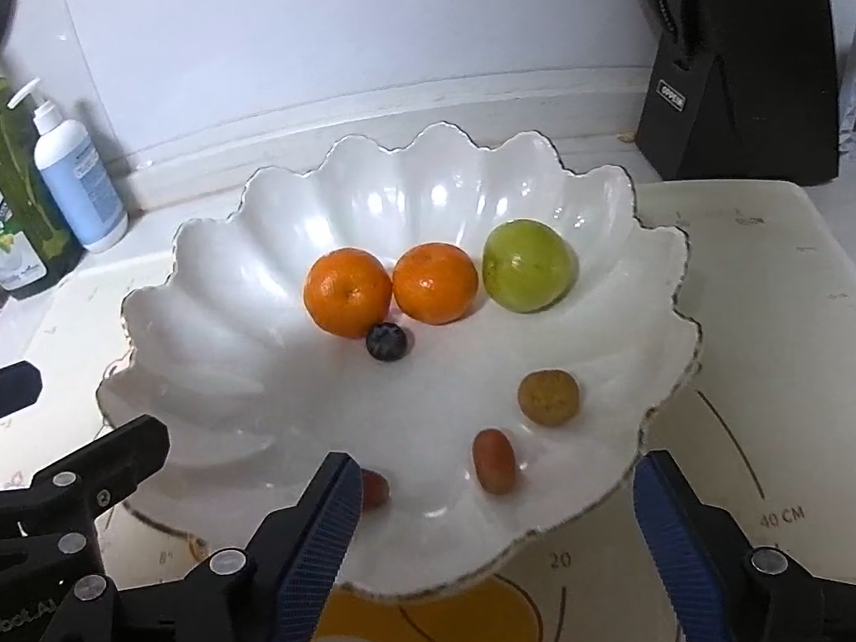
When a scanner sweeps this picture from top to bottom, does it reach the dark blueberry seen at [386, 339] later than the black knife block seen at [754, 99]?
=> Yes
Looking through the camera, which side of the green fruit seen at [528, 268] does the dark blueberry not sit on, left or right?
=> Right
Looking from the bottom of the picture upward, is the green fruit seen at [528, 268] seen later than the black knife block seen at [754, 99]?
=> No
Someone behind the camera has a finger on the dark blueberry. Should I tell them to slide it left or right to reach the green fruit seen at [528, 268]?
=> Right
Cutting the print down the middle and keeping only the right piece, would you still have most of the black knife block seen at [754, 99]?
=> Yes
